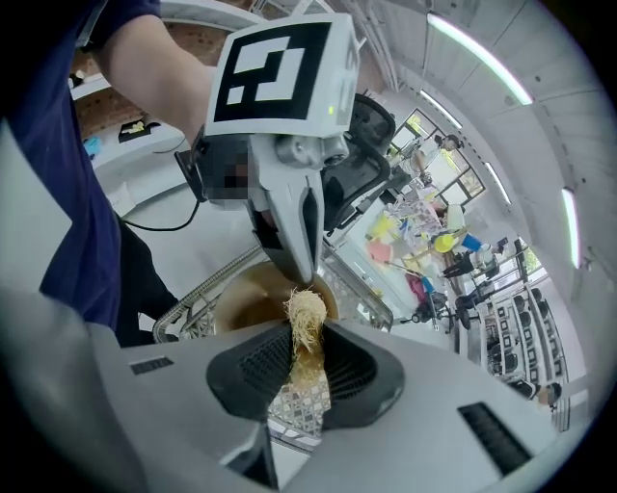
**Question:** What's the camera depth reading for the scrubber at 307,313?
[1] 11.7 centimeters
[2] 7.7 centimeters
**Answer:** [2] 7.7 centimeters

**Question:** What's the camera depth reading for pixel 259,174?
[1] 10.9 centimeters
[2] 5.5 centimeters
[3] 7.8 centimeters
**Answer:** [3] 7.8 centimeters

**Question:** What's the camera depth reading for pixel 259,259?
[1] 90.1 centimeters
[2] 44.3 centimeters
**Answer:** [2] 44.3 centimeters

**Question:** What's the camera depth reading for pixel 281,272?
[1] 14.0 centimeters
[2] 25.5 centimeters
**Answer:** [1] 14.0 centimeters

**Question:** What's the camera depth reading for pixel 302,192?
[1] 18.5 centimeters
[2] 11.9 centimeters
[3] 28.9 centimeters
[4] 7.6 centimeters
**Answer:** [2] 11.9 centimeters

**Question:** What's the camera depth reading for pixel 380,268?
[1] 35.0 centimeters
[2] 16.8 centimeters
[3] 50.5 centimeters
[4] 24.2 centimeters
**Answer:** [3] 50.5 centimeters

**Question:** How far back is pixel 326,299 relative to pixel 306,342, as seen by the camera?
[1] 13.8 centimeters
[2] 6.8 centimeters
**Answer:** [2] 6.8 centimeters

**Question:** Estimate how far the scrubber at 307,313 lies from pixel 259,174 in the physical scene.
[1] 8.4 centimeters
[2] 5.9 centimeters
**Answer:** [1] 8.4 centimeters

